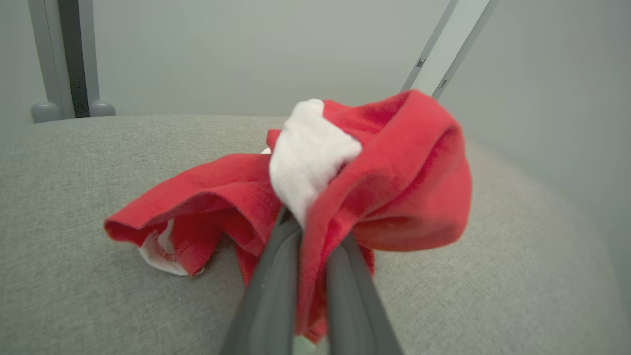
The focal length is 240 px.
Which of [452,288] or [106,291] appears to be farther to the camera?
[452,288]

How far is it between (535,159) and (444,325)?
2.644ft

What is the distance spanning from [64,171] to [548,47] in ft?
3.488

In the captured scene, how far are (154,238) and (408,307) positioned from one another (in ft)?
0.519

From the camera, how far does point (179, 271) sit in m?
0.129

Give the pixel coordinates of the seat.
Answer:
(88, 296)

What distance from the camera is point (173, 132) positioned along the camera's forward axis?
9.79 inches

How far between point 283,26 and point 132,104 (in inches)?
14.65

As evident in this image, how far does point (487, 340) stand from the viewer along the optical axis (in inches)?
6.03

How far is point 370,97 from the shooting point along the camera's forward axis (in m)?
0.982

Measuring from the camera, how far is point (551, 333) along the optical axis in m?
0.177

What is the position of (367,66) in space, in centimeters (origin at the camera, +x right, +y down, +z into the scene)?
(19.3, -38.7, 84.7)

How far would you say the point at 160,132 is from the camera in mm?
243

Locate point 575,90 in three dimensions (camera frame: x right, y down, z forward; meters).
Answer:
(0.713, -0.230, 0.610)

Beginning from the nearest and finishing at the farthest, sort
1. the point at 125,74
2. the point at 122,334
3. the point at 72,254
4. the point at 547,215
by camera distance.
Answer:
the point at 122,334
the point at 72,254
the point at 547,215
the point at 125,74

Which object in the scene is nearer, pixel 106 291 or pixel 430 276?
pixel 106 291

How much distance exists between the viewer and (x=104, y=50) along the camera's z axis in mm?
392

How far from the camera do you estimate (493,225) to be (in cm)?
27.8

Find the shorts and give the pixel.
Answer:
(409, 172)
